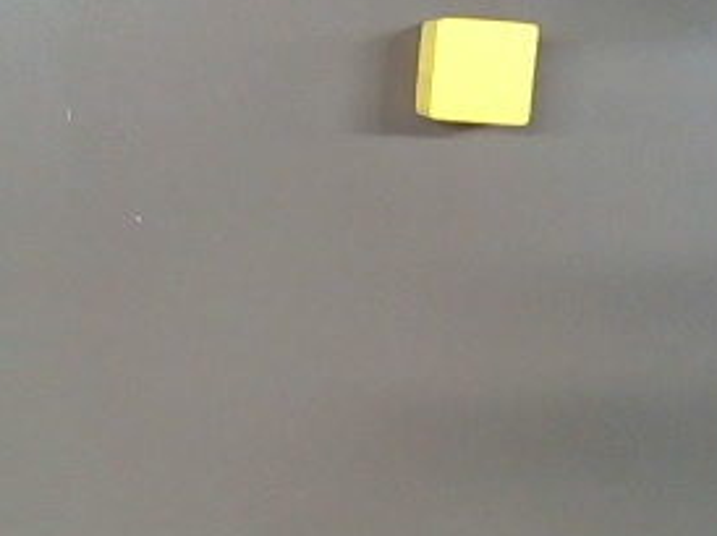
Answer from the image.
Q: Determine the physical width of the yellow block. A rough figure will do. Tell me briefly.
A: Edge to edge, the yellow block spans 6cm.
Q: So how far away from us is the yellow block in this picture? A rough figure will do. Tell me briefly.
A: The yellow block is at a depth of 49cm.
